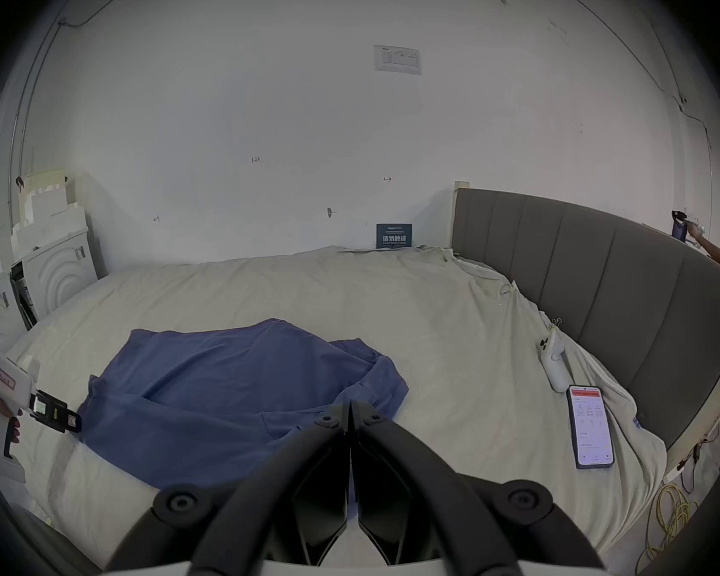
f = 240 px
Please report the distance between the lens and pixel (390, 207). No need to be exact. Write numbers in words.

Forty-three inches.

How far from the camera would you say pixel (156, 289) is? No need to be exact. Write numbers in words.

Twenty-eight inches.

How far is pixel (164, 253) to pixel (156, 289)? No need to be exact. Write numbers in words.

Twenty-one inches.

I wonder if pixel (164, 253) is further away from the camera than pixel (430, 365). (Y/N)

Y.

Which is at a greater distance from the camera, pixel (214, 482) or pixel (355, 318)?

Pixel (355, 318).

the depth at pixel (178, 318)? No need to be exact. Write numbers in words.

Twenty-one inches.

